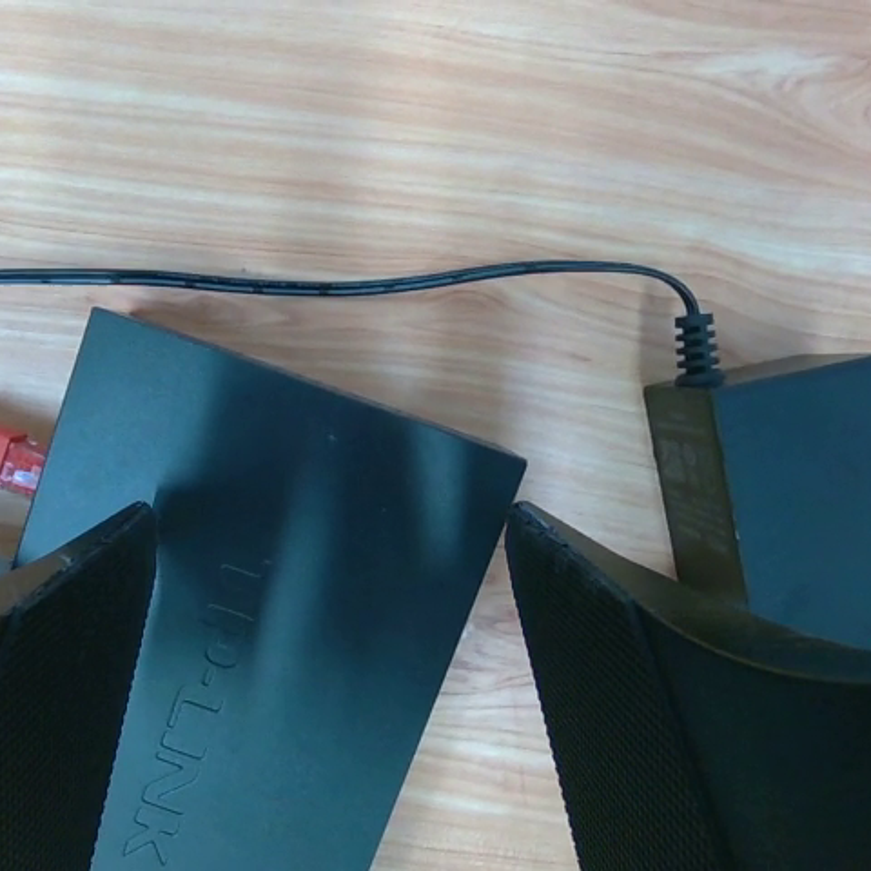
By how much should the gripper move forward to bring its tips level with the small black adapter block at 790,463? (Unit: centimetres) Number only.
0.6
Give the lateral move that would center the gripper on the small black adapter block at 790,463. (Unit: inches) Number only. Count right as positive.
3.7
